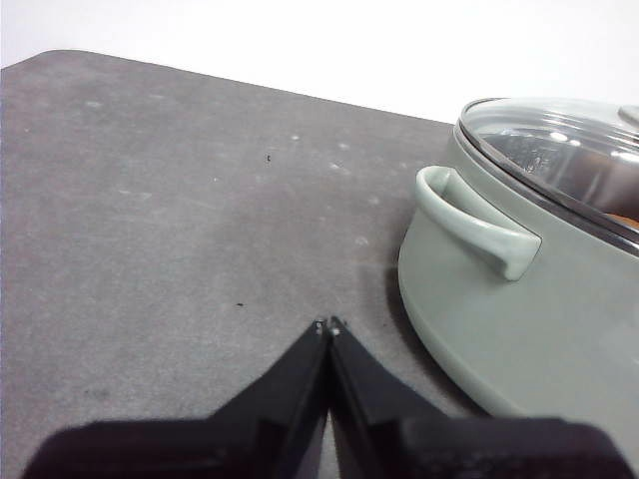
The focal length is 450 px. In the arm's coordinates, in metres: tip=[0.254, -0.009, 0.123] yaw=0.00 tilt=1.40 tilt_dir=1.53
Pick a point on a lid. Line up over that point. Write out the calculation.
Lid: pixel (559, 150)
Where the gripper would land: below the image
Error right in the image ≈ 0.175 m
Error up in the image ≈ 0.224 m
Image right, in the arm's axes = (cos(yaw), sin(yaw)) = (cos(0.00), sin(0.00)) = (1.000, 0.000)
Image up, in the arm's axes = (-sin(yaw), cos(yaw)) = (0.000, 1.000)
Move = error right * image right + error up * image up = 0.175 * (1.000, 0.000) + 0.224 * (0.000, 1.000) = (0.175, 0.224) m
Goal = tip + move = (0.254, -0.009) + (0.175, 0.224) = (0.429, 0.215) m
Distance to move = sqrt(0.175^2 + 0.224^2) = 0.284 m
Lined up already (within 0.02 m)? 0.284 >= 0.02, so no
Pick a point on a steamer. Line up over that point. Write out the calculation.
Steamer: pixel (519, 329)
Where the gripper would land: below the image
Error right in the image ≈ 0.115 m
Error up in the image ≈ 0.082 m
Image right, in the arm's axes = (cos(yaw), sin(yaw)) = (cos(0.00), sin(0.00)) = (1.000, 0.000)
Image up, in the arm's axes = (-sin(yaw), cos(yaw)) = (0.000, 1.000)
Move = error right * image right + error up * image up = 0.115 * (1.000, 0.000) + 0.082 * (0.000, 1.000) = (0.115, 0.082) m
Goal = tip + move = (0.254, -0.009) + (0.115, 0.082) = (0.369, 0.073) m
Distance to move = sqrt(0.115^2 + 0.082^2) = 0.141 m
Lined up already (within 0.02 m)? 0.141 >= 0.02, so no
